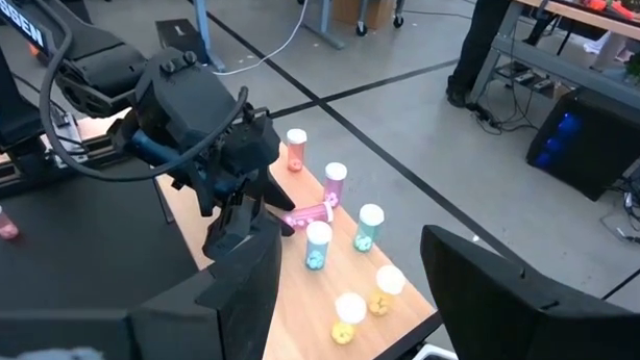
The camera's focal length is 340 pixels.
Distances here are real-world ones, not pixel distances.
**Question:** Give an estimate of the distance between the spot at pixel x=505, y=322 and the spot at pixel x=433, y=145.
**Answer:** 2.36 meters

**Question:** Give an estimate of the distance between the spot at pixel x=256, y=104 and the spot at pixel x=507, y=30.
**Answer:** 1.80 meters

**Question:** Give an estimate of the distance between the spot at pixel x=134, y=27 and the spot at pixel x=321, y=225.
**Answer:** 3.61 meters

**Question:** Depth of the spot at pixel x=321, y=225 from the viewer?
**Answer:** 0.36 meters

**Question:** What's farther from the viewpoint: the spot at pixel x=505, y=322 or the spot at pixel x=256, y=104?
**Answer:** the spot at pixel x=256, y=104

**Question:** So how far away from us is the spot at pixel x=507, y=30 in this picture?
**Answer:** 2.28 meters

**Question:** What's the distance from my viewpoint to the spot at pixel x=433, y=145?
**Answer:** 2.29 meters

